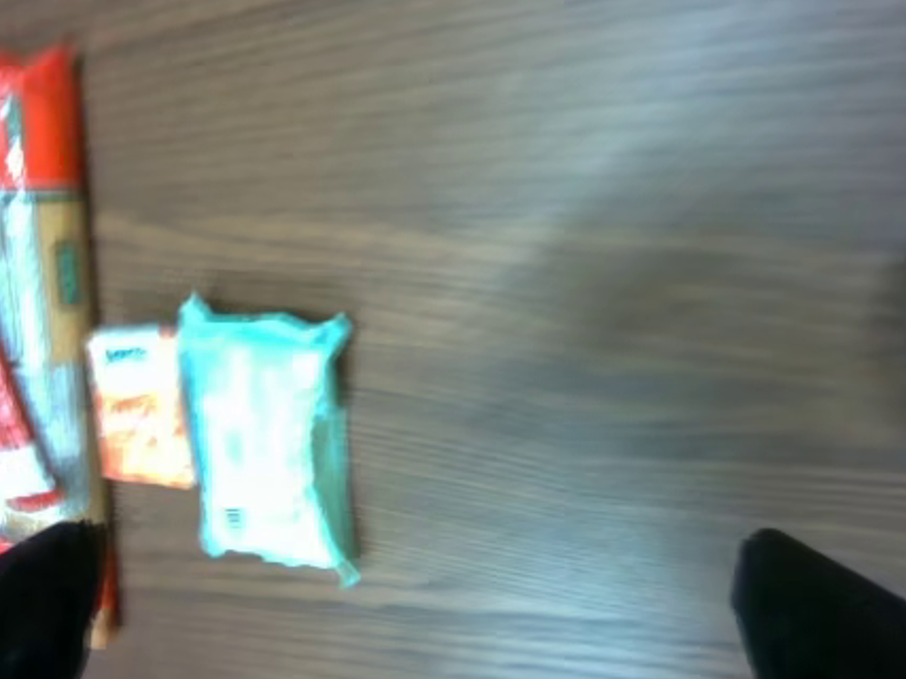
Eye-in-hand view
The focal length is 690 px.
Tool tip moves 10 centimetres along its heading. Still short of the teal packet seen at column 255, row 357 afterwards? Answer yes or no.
Yes.
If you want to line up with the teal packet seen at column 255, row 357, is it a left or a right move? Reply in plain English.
I'm going with left.
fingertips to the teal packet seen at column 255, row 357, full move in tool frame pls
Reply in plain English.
Move 7.2 centimetres to the left, 6.9 centimetres down and 18.5 centimetres forward.
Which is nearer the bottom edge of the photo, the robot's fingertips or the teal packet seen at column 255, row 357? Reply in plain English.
The robot's fingertips are closer to the bottom edge than the teal packet seen at column 255, row 357.
